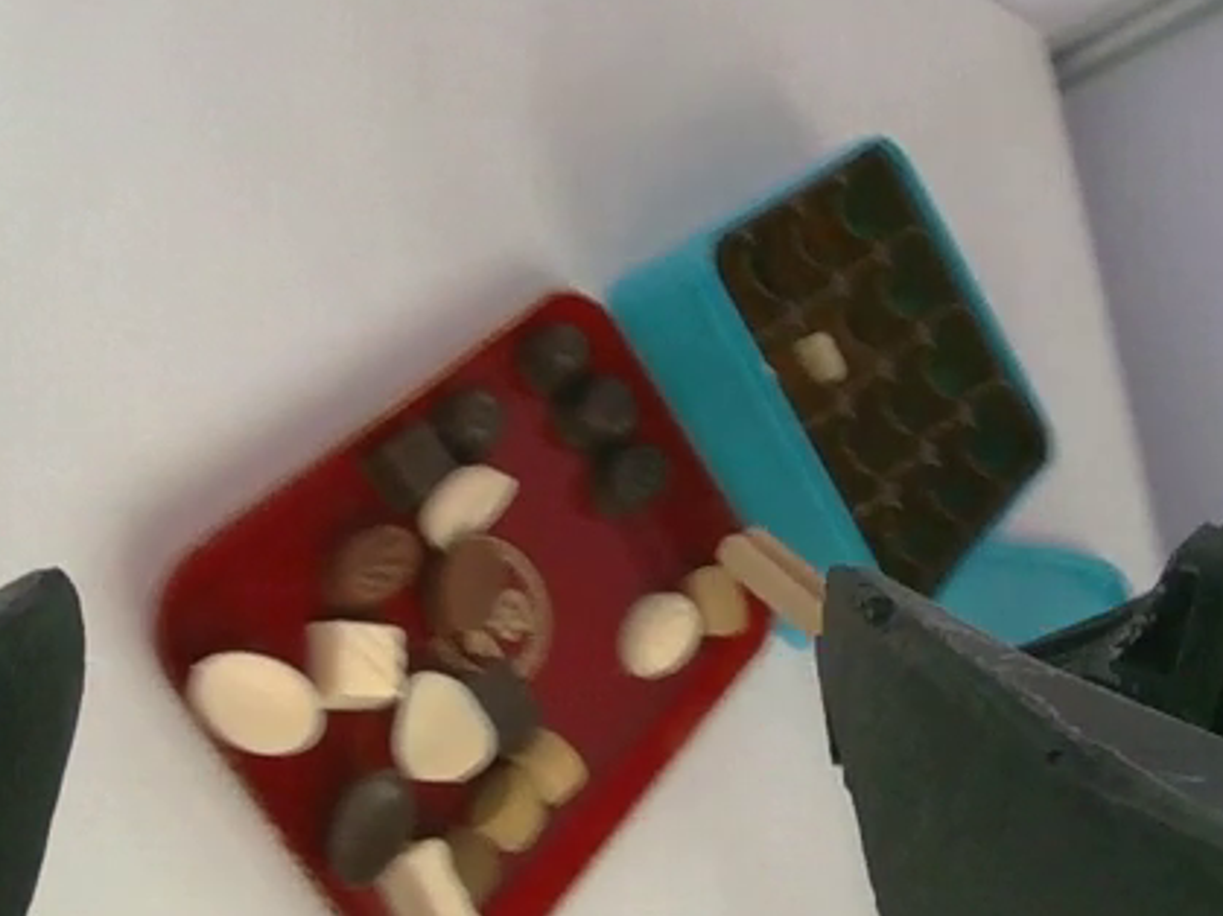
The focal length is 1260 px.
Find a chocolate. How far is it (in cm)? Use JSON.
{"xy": [375, 821], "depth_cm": 37.7}
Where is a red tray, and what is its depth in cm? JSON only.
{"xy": [243, 581], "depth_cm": 39.2}
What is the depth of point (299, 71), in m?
0.467
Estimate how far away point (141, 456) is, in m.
0.388
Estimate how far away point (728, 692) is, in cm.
48.5
